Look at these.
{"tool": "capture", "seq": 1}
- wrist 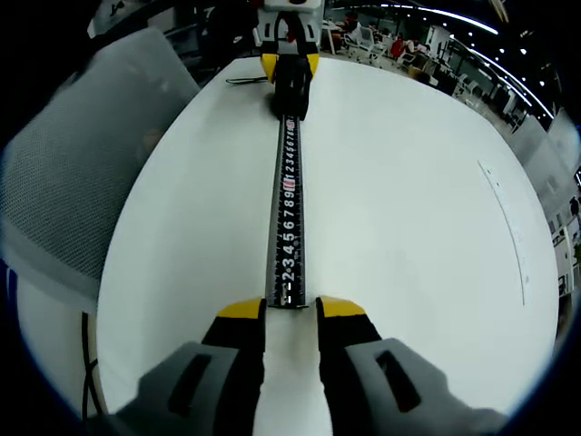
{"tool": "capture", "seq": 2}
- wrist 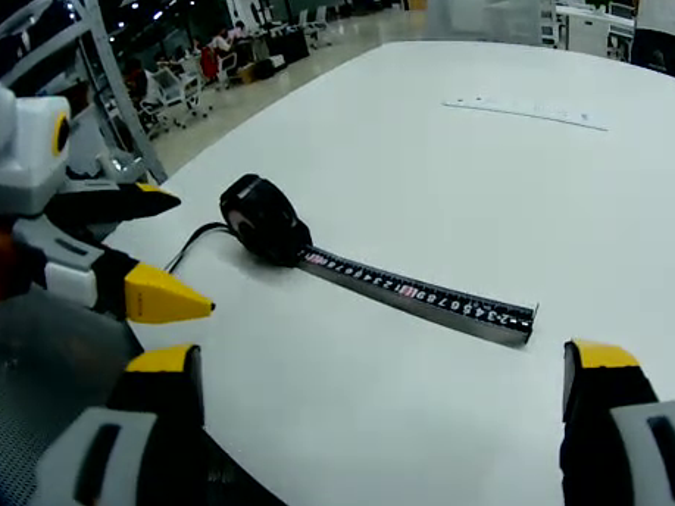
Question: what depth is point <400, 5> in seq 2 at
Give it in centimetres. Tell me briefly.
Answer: That's 464.5 cm.

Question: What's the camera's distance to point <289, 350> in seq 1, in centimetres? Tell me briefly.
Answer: Maybe 11.2 cm.

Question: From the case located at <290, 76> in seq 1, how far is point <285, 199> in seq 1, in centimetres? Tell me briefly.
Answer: Straight line: 16.5 cm.

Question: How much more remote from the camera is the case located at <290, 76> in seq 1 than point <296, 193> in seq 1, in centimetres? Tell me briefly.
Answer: Close to 2.8 cm.

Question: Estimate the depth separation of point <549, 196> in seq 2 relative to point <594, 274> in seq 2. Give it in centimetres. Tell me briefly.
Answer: The gap is 7.6 cm.

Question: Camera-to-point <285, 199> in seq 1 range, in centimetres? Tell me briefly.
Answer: 15.9 cm.

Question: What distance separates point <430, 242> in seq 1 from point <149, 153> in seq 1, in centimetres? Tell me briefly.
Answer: ~39.4 cm

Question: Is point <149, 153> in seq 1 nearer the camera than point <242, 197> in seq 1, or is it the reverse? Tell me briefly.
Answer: Point <242, 197> in seq 1, it seems.

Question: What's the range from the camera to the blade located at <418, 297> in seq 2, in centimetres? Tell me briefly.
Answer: About 24.1 cm.

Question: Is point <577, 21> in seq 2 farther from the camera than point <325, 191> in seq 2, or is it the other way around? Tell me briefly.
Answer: Point <577, 21> in seq 2 is deeper.

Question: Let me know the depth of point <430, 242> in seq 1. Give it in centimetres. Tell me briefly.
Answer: Its depth is about 15.6 cm.

